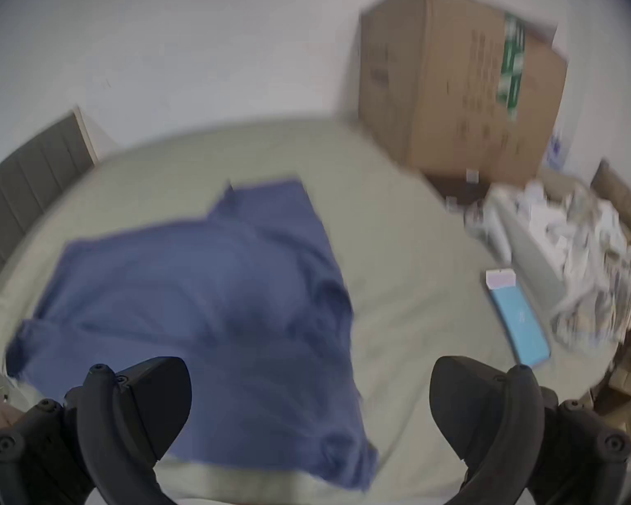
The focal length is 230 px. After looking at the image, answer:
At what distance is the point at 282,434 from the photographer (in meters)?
0.17

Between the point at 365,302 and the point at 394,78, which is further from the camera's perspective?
the point at 394,78

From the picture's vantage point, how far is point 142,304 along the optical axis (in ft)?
0.89

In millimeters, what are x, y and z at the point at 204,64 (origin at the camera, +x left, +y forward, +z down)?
(486, 732, -837)

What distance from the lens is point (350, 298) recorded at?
11.69 inches

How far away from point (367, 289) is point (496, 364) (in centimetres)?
20.5

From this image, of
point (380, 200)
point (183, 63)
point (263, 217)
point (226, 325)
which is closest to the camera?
point (226, 325)

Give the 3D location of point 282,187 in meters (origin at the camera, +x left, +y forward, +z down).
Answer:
(0.066, 0.458, -0.131)

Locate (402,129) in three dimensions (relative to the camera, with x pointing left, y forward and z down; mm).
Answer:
(-226, 522, -315)

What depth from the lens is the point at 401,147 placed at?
0.55 m

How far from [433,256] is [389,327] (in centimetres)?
15.3

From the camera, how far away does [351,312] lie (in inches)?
10.94

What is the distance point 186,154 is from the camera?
69.7cm

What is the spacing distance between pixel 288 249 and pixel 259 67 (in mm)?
939

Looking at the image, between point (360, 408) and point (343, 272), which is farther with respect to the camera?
point (343, 272)

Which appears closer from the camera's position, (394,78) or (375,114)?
(394,78)

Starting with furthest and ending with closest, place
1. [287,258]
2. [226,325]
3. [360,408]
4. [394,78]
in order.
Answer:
[394,78], [287,258], [226,325], [360,408]

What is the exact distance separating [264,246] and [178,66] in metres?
1.07

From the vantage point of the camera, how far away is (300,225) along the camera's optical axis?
37.1 cm

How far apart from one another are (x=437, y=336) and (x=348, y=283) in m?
0.14

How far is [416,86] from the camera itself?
408mm

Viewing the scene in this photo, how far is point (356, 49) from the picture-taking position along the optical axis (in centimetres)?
74.9

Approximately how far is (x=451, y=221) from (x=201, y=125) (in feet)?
3.71
